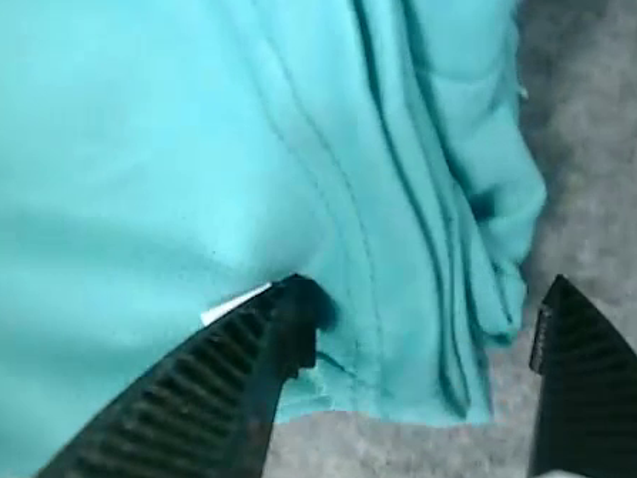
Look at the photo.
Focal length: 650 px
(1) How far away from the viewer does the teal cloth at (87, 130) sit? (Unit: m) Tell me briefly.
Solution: Close to 0.115 m.
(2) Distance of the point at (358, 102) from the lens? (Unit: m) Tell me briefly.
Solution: Depth: 0.090 m.
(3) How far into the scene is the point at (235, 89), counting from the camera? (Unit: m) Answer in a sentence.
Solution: The point at (235, 89) sits about 0.103 m away.
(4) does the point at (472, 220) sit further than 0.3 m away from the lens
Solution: nope
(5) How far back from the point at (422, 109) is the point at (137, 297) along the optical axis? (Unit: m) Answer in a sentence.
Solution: Depth difference is 0.036 m.
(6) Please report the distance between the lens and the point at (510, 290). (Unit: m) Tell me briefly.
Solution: Close to 0.111 m.
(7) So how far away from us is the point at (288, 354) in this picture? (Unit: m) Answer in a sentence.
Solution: I'd say 0.114 m.
